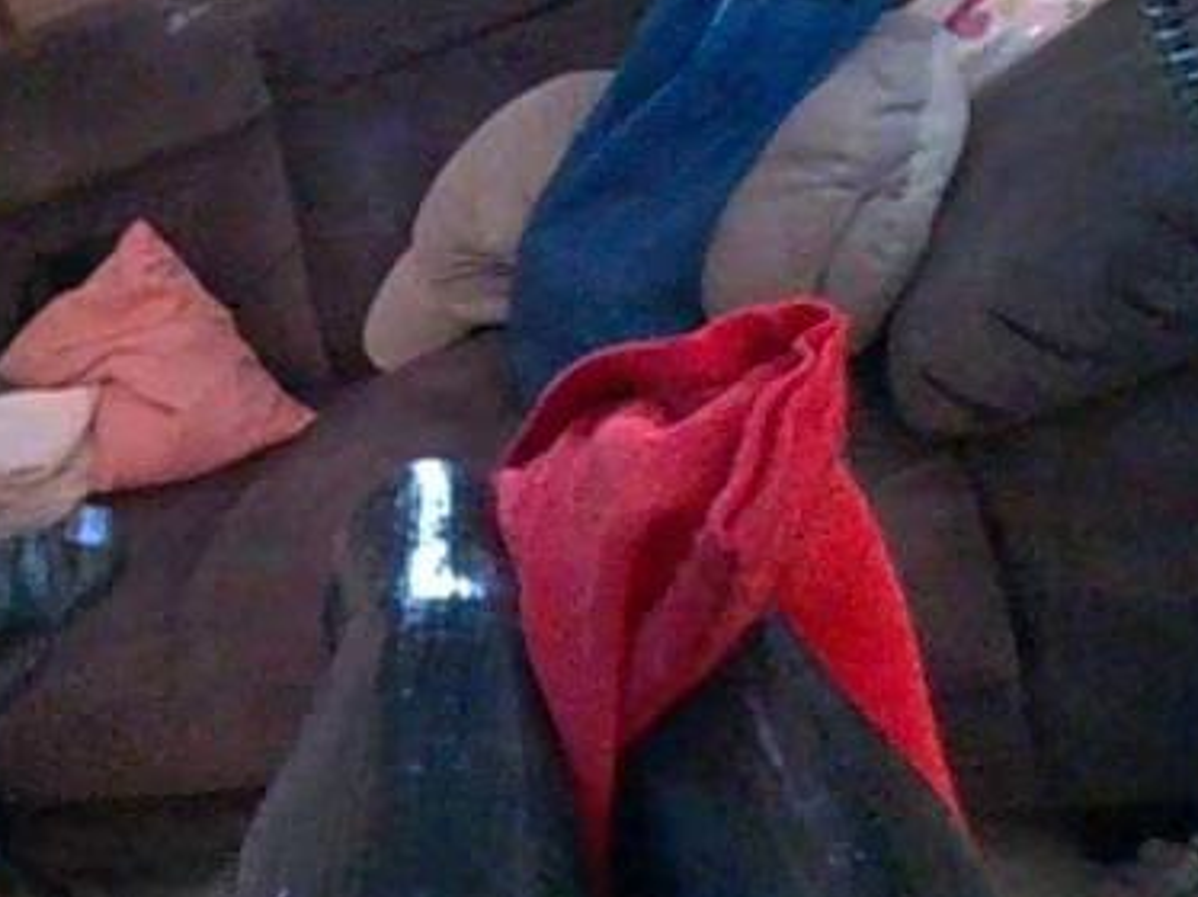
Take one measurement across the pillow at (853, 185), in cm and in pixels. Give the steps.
Physical span ≈ 12.0 cm
Opposite edges: (769, 143), (930, 223)
Span in the image = √((930 − 769)² + (223 − 143)²) = 180 px
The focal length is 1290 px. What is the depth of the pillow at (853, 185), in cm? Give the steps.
Distance = focal length × physical span / span in the image = 1290 × 12.0 / 180 = 86.0 cm
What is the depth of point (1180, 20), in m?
0.506
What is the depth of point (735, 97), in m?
0.889
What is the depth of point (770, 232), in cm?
88.2
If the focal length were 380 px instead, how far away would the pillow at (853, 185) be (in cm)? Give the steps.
Distance = focal length × physical span / span in the image = 380 × 12.0 / 180 = 25.3 cm
